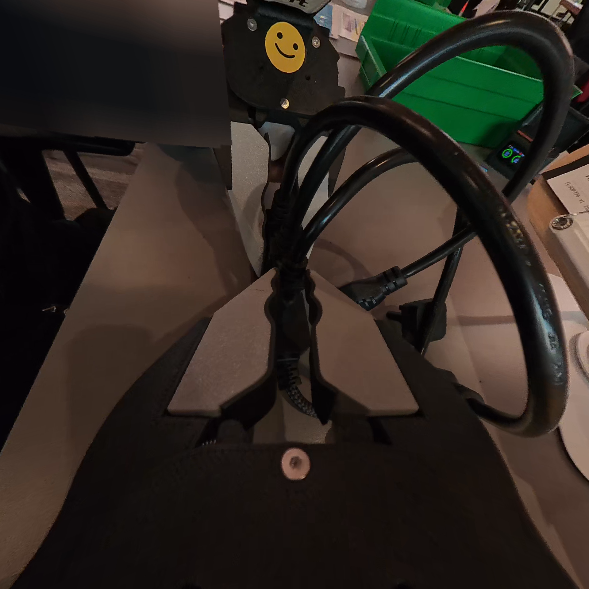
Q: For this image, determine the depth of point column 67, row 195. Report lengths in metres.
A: 1.082 m
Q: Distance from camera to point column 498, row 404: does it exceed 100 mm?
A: yes
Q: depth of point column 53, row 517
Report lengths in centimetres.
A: 13.0 cm
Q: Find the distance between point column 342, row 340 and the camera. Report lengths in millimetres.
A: 85 mm
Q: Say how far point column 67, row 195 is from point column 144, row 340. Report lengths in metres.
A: 1.345 m
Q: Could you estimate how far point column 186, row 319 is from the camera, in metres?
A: 0.193 m
